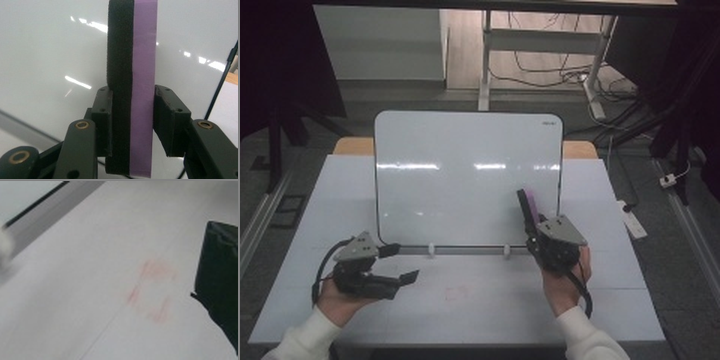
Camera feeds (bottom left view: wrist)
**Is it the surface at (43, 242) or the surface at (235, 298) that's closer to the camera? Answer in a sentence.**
That would be the surface at (235, 298).

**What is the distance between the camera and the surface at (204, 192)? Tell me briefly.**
32.3 cm, roughly.

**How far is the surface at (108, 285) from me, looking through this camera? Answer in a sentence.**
It's 22.7 cm away.

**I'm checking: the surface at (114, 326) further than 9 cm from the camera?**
yep

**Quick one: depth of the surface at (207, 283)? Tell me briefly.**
Around 10.8 cm.

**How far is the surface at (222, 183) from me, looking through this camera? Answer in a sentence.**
The surface at (222, 183) sits about 34.0 cm away.

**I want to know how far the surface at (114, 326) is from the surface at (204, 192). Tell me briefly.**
Straight line: 18.0 cm.

